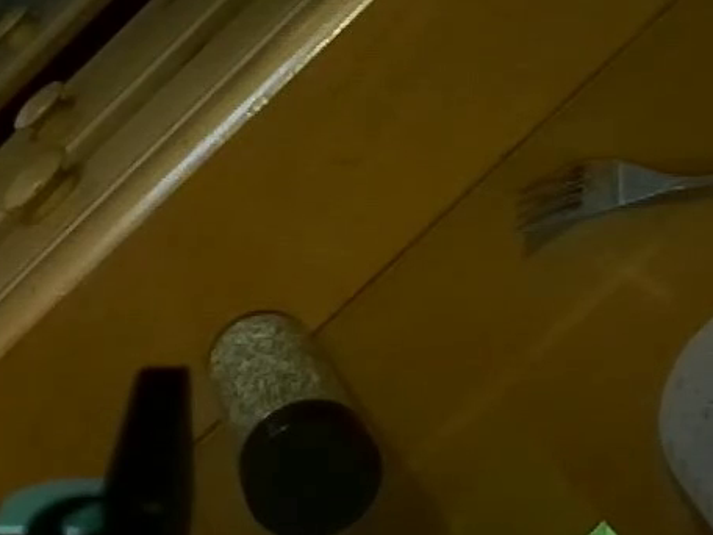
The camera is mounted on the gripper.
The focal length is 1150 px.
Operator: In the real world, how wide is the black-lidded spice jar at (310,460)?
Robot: About 3.8 cm.
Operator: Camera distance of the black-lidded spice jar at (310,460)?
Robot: About 36.2 cm.
